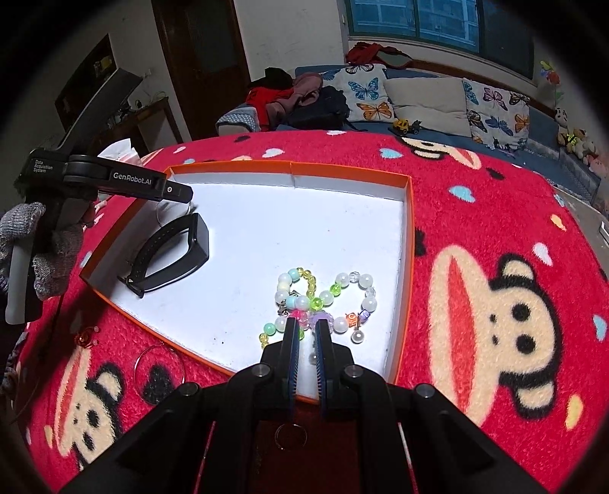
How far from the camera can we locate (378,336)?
0.448 ft

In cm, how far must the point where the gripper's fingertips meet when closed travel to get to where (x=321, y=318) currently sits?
1.5

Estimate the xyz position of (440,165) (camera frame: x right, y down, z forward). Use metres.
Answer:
(0.176, -0.126, 0.249)

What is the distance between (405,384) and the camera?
117mm

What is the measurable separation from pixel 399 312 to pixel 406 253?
1.69 inches

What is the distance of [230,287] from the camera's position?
171 millimetres

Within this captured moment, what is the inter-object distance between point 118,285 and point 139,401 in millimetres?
128

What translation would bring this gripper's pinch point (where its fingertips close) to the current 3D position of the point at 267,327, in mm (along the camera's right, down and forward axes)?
(-25, 5, 14)

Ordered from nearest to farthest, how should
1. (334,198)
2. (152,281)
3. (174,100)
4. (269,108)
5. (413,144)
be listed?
(152,281) < (334,198) < (413,144) < (269,108) < (174,100)

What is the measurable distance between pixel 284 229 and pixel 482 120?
1.692m

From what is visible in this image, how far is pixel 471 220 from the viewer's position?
184 millimetres

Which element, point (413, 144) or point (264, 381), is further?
point (413, 144)

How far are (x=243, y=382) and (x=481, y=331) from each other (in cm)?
15.4

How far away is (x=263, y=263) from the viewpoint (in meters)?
0.181

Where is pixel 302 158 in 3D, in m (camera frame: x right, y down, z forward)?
(-0.003, -0.137, 0.284)

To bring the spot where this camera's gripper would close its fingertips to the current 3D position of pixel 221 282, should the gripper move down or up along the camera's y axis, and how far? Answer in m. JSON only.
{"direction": "up", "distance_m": 0.021}

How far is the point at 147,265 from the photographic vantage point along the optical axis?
0.195 meters

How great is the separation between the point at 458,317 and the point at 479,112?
169.1 cm

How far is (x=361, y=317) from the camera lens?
142mm

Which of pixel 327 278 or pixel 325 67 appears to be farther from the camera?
pixel 325 67

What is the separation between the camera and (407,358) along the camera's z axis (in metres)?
0.127

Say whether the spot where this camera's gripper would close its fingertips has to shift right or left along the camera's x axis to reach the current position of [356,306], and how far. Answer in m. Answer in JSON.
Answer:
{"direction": "right", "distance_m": 0.033}

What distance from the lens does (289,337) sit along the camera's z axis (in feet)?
0.333

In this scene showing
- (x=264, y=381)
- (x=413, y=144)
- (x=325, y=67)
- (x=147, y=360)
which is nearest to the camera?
(x=264, y=381)

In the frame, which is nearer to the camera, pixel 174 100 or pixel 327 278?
pixel 327 278

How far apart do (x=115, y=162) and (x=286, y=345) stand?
0.162 metres

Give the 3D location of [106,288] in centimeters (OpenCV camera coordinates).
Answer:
(-21.7, 2.8, 18.6)
